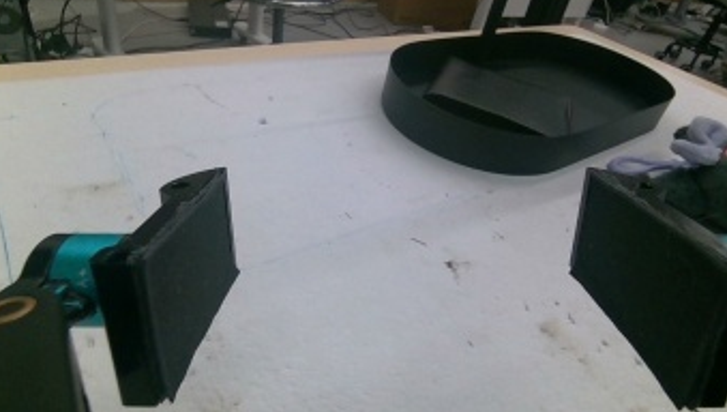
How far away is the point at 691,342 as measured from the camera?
0.072 metres

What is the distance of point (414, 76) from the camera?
38.3 cm

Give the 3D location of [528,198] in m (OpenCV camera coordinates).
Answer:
(0.101, -0.005, 0.284)

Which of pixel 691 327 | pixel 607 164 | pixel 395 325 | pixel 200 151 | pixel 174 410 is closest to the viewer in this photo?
pixel 691 327

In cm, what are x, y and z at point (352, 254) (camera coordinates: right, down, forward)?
(-0.5, 2.2, 21.9)

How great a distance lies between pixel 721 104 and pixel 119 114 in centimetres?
58.8

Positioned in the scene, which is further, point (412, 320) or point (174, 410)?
point (412, 320)

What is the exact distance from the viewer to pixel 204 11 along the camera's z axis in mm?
2014

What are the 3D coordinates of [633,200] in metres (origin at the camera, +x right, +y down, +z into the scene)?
(0.050, -0.001, 0.086)

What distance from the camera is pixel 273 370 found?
166 millimetres

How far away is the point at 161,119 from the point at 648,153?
365 millimetres

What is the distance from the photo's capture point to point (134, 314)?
68 mm

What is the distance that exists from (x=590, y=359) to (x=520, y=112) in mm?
198

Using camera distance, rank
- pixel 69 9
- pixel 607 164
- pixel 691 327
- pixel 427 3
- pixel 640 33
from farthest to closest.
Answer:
1. pixel 640 33
2. pixel 427 3
3. pixel 69 9
4. pixel 607 164
5. pixel 691 327

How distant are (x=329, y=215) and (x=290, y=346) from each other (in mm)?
80

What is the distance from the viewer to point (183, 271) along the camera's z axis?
0.078 meters

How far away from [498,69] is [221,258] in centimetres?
41.8

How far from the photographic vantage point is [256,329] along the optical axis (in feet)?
0.584

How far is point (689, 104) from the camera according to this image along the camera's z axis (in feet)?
1.600

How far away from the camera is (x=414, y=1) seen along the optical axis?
248.8 centimetres

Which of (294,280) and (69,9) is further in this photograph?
(69,9)

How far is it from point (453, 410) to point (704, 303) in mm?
113

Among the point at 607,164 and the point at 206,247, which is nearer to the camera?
the point at 206,247
